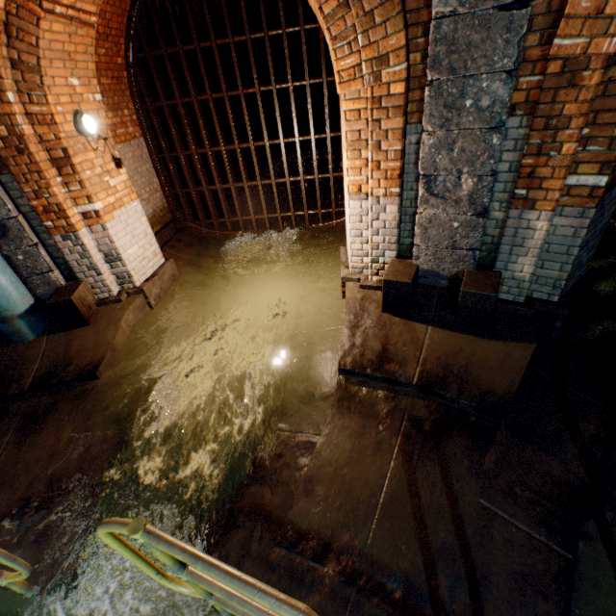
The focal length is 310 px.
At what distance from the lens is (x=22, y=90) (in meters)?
3.28

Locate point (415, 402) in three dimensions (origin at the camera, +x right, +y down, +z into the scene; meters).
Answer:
(1.03, 0.91, 2.95)

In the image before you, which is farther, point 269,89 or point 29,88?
point 269,89

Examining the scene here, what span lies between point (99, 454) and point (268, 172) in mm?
11734

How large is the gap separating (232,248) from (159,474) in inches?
186

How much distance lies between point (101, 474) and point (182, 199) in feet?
18.5

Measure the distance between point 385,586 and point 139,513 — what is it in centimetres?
223

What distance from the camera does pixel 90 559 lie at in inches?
94.7

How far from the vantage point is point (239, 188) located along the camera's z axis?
10.2m

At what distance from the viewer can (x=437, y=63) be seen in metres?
2.56

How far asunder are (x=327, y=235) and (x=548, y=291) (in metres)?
4.20

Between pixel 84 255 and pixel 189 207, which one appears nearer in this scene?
pixel 84 255

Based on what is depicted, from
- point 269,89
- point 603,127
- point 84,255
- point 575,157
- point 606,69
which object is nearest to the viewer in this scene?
point 606,69

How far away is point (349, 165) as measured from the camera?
3512 millimetres

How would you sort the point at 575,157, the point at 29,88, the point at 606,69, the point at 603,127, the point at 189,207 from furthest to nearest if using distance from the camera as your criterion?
the point at 189,207
the point at 29,88
the point at 575,157
the point at 603,127
the point at 606,69

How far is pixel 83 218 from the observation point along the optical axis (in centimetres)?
411

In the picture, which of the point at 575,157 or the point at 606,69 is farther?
the point at 575,157

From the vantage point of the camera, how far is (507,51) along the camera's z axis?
234 centimetres

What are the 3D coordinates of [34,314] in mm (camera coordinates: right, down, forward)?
(-3660, 84, 4117)

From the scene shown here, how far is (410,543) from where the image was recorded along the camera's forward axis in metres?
2.07

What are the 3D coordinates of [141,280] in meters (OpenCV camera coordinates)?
(-2.62, -0.43, 4.85)

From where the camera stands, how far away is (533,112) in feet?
8.52

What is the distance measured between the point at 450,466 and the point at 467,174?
102 inches
